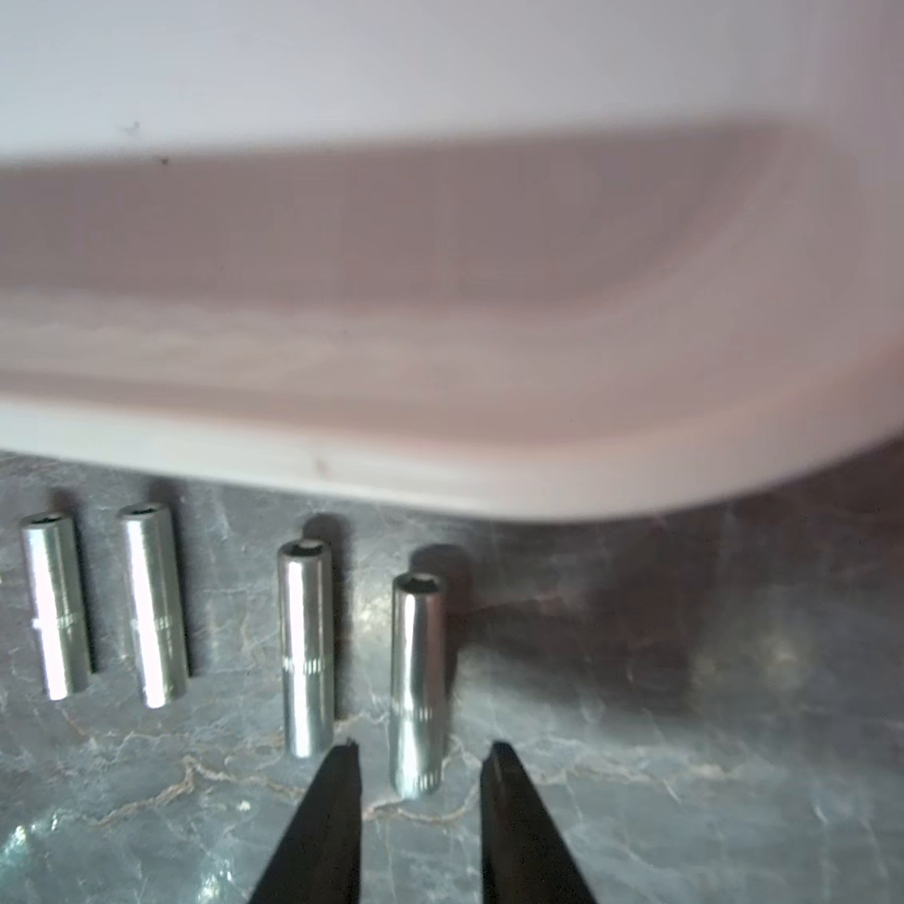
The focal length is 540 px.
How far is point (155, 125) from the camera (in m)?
0.112
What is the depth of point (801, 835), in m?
0.108
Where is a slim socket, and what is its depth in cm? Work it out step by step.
Pixel: (418, 665)
Opposite edges: (416, 798), (423, 572)
Apparent size = sqrt((423 - 416)^2 + (798 - 572)^2) = 226 px
Real size ≈ 5.1 cm
Distance = focal length * real size / apparent size = 540 * 5.1 / 226 = 12.2 cm
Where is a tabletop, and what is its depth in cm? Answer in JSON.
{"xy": [817, 791], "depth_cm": 10.5}
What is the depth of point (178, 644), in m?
0.136
